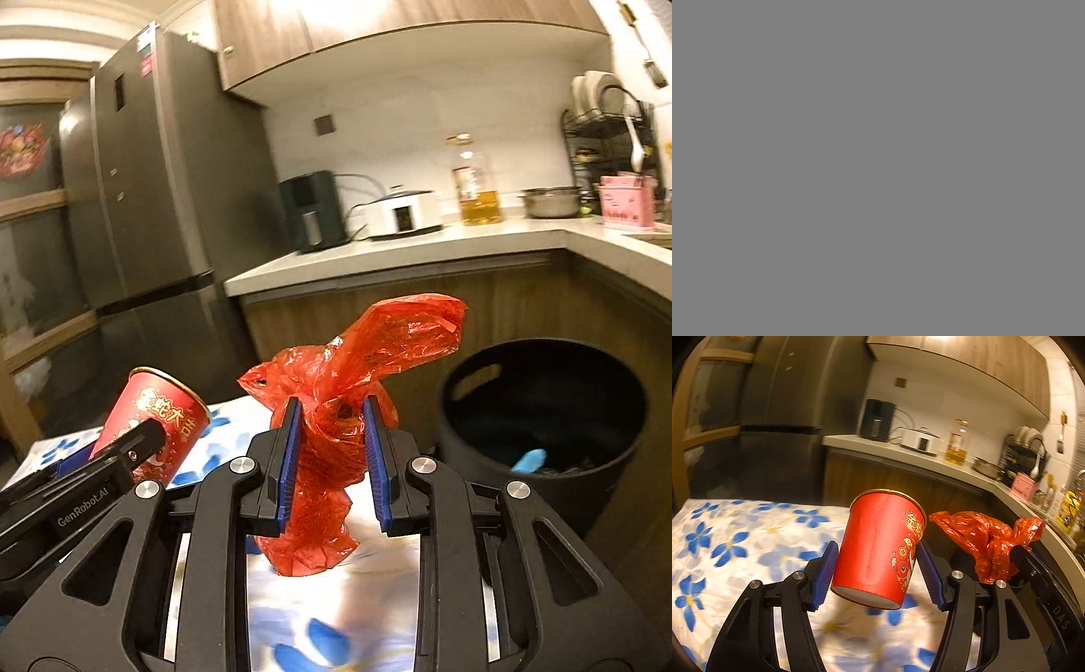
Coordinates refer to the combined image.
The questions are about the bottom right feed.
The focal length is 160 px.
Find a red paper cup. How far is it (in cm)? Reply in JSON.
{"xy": [879, 551], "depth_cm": 9.8}
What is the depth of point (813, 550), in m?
0.284
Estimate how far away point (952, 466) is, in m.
0.792
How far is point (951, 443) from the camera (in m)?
0.989
